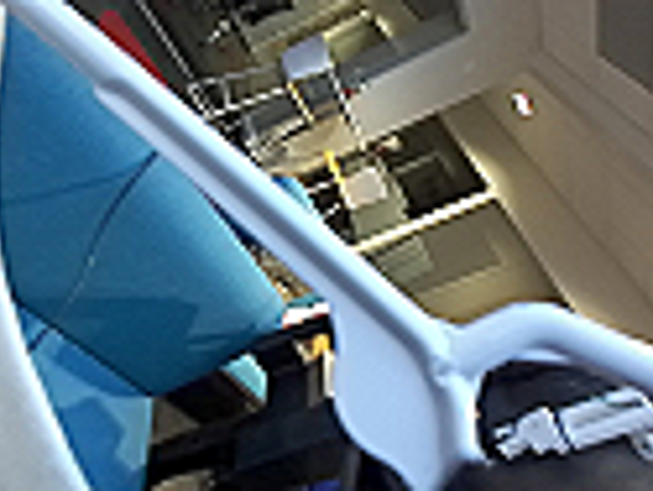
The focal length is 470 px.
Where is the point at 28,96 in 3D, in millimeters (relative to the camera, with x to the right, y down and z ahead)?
(-374, -187, 575)

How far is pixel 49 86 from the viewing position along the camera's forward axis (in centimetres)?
58.0

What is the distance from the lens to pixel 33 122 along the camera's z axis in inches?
23.25

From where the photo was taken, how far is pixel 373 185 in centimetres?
381.4

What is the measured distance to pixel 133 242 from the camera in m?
0.70

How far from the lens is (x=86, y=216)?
66.4 centimetres

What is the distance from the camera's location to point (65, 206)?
651 mm

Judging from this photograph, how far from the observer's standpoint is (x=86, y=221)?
0.67m

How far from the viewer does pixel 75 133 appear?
61.6 cm

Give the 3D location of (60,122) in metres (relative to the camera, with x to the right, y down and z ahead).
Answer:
(-0.349, -0.161, 0.603)

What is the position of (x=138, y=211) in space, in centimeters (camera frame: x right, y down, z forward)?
(-28.0, -5.0, 68.8)

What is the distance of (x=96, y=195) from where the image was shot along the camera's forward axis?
65.9 centimetres
